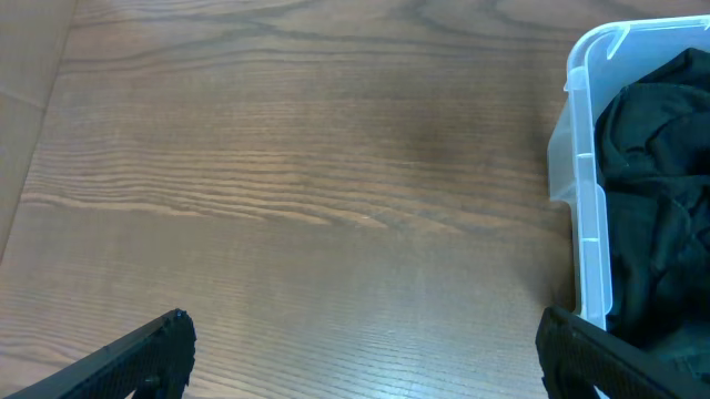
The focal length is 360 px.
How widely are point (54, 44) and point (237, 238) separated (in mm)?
438

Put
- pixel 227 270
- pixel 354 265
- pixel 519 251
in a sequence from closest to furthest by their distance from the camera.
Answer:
pixel 519 251
pixel 354 265
pixel 227 270

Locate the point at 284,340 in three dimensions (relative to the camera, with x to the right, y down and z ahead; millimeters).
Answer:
(-75, 143, 365)

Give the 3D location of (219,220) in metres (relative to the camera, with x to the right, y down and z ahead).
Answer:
(-0.159, 0.023, 0.413)

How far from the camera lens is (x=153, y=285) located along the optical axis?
0.416 m

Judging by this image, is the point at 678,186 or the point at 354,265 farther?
the point at 354,265

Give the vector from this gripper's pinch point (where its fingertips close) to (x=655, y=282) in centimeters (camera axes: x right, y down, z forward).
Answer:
(20.9, 2.4, 15.4)

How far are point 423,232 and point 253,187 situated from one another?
0.197 metres

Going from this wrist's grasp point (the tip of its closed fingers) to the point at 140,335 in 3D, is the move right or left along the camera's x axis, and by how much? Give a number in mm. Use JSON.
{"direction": "left", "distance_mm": 45}

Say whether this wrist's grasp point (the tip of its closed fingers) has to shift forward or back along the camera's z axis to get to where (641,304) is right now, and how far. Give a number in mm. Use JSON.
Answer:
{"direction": "forward", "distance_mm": 149}

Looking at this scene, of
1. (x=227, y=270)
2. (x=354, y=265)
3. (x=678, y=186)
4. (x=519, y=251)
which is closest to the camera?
(x=678, y=186)

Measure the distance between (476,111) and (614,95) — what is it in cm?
12.1

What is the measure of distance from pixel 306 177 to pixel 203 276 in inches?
6.32

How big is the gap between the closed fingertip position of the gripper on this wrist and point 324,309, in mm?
280

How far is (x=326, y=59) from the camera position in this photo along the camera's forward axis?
0.425 meters

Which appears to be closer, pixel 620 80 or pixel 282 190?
pixel 620 80

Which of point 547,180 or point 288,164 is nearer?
point 547,180

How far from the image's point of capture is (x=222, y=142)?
0.435 metres

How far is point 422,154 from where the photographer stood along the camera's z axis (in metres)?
0.372

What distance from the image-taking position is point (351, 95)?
0.407 meters

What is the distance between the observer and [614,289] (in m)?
0.252

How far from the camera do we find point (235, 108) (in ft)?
1.446

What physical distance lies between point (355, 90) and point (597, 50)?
23.8 cm

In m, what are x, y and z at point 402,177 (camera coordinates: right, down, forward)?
(0.046, -0.023, 0.372)

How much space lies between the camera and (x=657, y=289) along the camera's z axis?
0.248 meters

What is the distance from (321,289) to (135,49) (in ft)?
1.420

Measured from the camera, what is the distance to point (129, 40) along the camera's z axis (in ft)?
1.673
